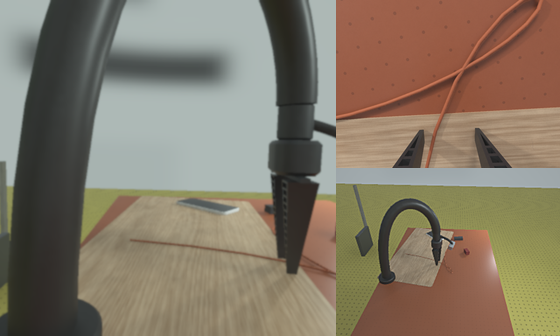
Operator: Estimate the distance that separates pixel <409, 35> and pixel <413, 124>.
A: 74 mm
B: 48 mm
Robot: A
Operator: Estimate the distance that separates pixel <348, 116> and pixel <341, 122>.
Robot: 11 mm
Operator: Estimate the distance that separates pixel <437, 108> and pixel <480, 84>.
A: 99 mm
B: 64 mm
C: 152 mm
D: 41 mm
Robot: D
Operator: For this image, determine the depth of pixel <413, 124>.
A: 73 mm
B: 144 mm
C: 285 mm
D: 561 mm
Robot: B
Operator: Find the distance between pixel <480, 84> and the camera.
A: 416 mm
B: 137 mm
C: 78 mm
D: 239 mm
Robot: B
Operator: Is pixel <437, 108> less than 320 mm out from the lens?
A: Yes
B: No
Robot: A
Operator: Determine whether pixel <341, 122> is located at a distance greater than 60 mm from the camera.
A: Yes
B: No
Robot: A
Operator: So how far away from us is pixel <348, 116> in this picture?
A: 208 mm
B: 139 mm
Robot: B
